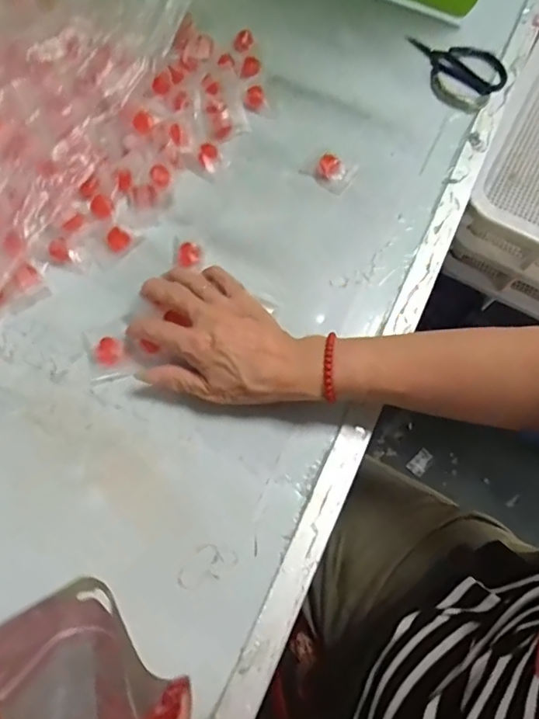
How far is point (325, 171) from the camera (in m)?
0.480
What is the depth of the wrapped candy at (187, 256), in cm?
45.1
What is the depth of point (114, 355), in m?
0.409
